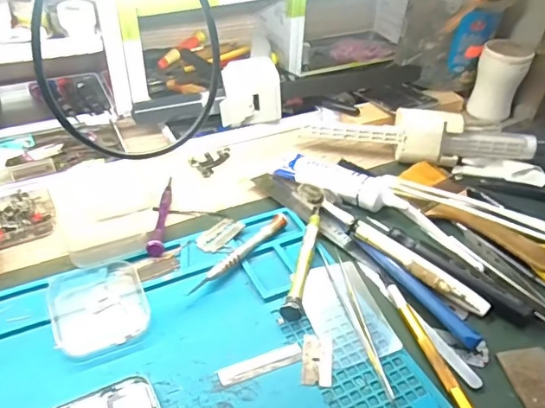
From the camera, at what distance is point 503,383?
13.23 inches

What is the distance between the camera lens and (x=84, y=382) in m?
0.316

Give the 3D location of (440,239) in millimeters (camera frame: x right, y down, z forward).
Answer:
(144, 31, 435)

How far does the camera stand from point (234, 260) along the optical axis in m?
0.393

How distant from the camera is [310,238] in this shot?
413 millimetres

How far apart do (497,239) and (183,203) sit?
276 millimetres

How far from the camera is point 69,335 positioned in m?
0.339

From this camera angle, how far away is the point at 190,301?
1.218 ft

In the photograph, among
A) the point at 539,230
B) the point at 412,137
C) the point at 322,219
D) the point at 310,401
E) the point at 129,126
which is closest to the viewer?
the point at 310,401

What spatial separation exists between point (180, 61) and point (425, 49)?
11.54 inches

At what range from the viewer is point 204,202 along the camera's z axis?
468 mm

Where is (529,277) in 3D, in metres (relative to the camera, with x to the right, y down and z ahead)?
(0.207, 0.060, 0.408)

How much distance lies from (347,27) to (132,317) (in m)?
0.591

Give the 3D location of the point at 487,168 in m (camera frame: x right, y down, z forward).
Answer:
(0.218, -0.035, 0.513)

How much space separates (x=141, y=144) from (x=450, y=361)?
0.356 meters

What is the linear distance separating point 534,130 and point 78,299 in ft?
1.707

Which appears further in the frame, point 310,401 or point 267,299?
point 267,299

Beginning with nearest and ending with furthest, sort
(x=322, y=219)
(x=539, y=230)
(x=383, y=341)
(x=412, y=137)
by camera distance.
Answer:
(x=383, y=341) → (x=539, y=230) → (x=322, y=219) → (x=412, y=137)

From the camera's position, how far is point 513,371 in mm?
340

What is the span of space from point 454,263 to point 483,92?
284 millimetres

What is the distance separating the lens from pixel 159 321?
357 millimetres

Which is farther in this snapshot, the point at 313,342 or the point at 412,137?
the point at 412,137
